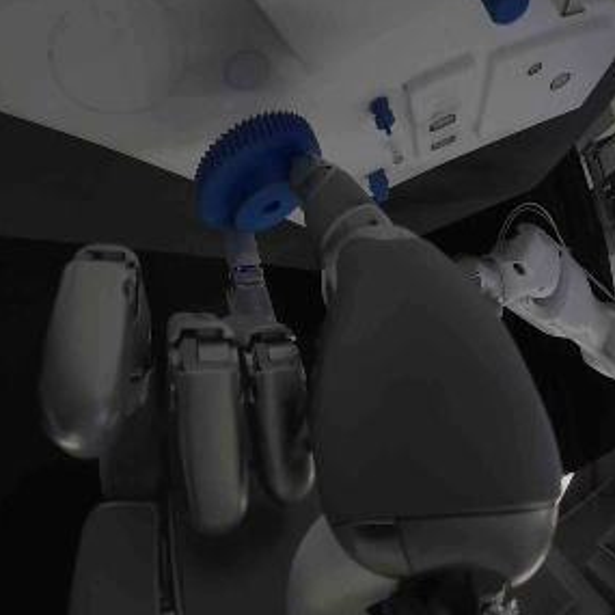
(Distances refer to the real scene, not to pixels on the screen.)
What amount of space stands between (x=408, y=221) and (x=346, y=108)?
39.7 centimetres

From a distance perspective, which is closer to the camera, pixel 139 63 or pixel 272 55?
pixel 139 63

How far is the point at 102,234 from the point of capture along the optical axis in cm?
23.0

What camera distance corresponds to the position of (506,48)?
0.140 metres

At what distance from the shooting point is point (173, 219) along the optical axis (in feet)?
0.852

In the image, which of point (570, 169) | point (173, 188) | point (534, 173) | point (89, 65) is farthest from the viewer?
point (570, 169)

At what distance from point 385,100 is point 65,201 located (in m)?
0.246

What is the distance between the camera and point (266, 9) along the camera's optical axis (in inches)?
3.47

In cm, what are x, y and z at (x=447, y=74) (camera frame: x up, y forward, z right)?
(12.6, 15.7, 9.5)

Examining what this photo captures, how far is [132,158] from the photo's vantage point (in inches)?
6.28

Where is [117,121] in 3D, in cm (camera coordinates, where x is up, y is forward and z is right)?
(8.0, 12.6, -10.5)

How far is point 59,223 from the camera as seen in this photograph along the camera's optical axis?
0.187 meters

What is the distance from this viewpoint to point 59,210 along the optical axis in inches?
6.78

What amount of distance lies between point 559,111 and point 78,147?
1.489ft

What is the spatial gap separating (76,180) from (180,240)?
158mm

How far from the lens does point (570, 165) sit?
0.973 meters

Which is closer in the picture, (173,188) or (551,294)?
(173,188)
